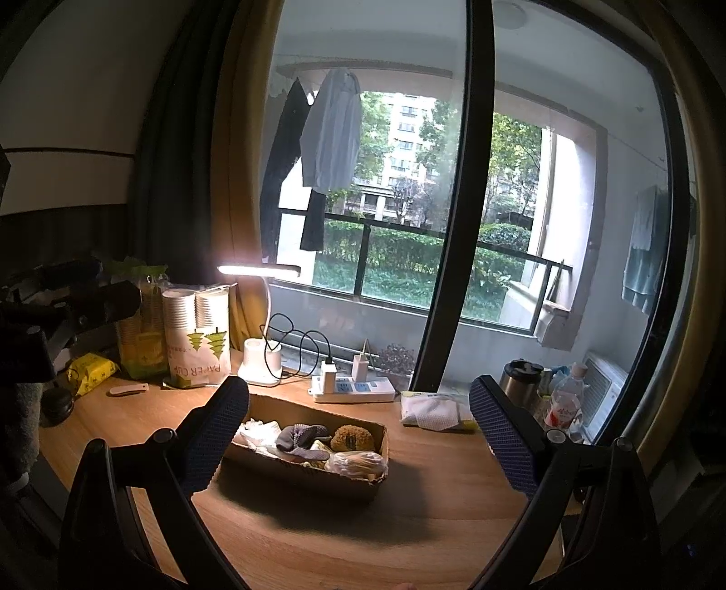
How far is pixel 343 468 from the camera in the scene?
13.03 inches

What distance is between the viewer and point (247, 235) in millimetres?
580

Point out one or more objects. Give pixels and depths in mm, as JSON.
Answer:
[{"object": "cardboard box", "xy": [317, 474], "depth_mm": 334}, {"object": "grey sock", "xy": [300, 438], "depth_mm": 392}]

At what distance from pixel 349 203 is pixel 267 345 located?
1.545 ft

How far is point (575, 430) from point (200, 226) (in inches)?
40.81

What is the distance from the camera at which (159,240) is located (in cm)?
56.1

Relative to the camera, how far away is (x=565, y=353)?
1799mm

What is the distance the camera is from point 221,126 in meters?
0.480

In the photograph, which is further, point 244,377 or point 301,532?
point 244,377

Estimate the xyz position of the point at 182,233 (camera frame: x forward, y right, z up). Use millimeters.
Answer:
(565, -424, 150)

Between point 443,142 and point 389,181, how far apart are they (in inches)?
8.12

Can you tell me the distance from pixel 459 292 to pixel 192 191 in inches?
26.99

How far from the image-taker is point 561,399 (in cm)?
37.8

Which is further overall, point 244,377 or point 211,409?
point 244,377

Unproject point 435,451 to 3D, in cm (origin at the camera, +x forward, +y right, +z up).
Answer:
(46.7, 14.9, -30.1)

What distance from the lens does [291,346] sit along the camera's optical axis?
758 mm

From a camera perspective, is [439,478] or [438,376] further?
[438,376]

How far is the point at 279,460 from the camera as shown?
13.15 inches
